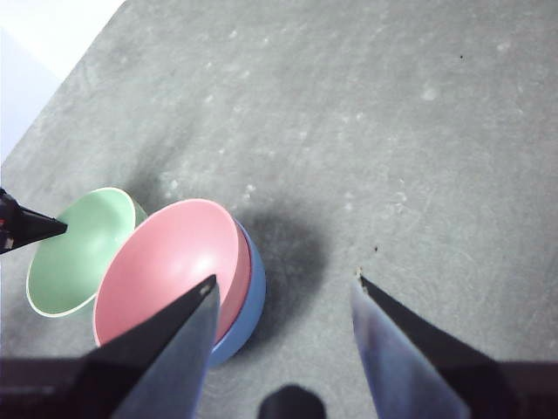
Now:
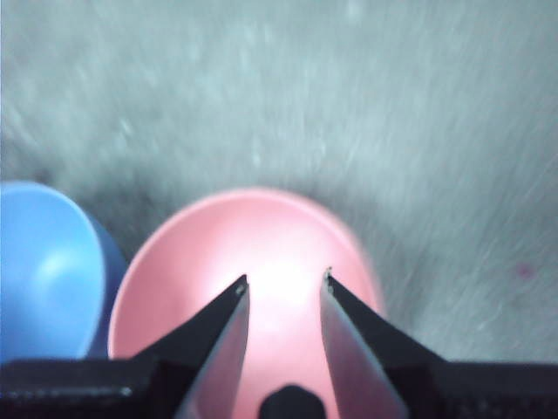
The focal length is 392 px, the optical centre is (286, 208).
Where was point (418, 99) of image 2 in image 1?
[486, 155]
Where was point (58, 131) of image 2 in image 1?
[202, 192]
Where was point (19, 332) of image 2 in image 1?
hidden
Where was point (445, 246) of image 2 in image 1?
[515, 274]
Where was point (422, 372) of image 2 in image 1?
on the gripper
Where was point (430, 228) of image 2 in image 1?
[501, 258]
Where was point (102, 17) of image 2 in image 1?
[237, 114]
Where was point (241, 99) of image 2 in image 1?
[337, 163]
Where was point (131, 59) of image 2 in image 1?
[256, 141]
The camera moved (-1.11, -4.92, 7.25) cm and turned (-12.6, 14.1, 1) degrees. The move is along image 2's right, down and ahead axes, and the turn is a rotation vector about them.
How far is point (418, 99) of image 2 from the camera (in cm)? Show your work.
In image 1: (486, 155)
Lens distortion: small
Without the rotation = (486, 155) rotated by (12.6, -14.1, -1) degrees = (381, 69)
Shift in x = 381 - 418 = -37 px
Pixels from centre = 381 - 286 = 95 px
Depth = (focal length · move right - pixels from centre · move ahead) / shift = (392 · (-1.11) - 95 · 7.25) / (-37) = (-435.12 - 688.75) / (-37) = -1123.87 / (-37) = 30.4 cm
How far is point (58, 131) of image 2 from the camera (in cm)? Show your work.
In image 1: (202, 192)
Lens distortion: small
Without the rotation = (202, 192) rotated by (12.6, -14.1, -1) degrees = (86, 100)
Shift in y = 100 - 131 = -31 px
Pixels from centre = 100 - 208 = -108 px
Depth = (focal length · move down - pixels from centre · move ahead) / shift = (392 · (-4.92) - (-108) · 7.25) / (-31) = (-1928.64 - (-783)) / (-31) = -1145.64 / (-31) = 37.0 cm
